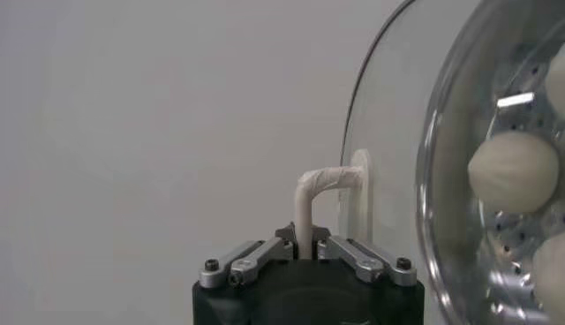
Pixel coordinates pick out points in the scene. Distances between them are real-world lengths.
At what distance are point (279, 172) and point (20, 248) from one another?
427mm

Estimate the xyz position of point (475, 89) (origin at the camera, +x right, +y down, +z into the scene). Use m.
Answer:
(0.188, -0.073, 0.283)

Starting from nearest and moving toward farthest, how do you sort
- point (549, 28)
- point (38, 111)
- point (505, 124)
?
point (549, 28), point (505, 124), point (38, 111)

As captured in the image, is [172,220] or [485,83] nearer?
[485,83]

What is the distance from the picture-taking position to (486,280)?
0.881ft

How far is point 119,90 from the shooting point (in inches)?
17.78

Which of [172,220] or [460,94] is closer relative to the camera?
[460,94]

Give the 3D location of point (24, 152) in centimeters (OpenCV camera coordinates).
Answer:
(-40.8, -1.8, 45.1)

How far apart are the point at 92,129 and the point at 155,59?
0.148 meters

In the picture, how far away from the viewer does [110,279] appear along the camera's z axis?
45.9 centimetres

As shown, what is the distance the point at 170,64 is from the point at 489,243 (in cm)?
47.7

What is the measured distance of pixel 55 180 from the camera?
1.488 ft

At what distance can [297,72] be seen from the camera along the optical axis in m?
0.460

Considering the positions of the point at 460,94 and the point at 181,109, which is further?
the point at 181,109

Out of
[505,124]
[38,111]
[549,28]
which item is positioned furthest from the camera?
[38,111]

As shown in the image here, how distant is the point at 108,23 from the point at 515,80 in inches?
21.47

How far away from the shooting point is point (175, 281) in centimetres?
46.1

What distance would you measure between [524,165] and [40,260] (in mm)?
643

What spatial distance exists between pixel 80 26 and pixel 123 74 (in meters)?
0.101

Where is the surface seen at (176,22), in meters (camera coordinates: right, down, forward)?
(-0.171, -0.223, 0.457)

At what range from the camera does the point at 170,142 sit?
17.89 inches

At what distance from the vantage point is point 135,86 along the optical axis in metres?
0.452

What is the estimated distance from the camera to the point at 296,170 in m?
0.461
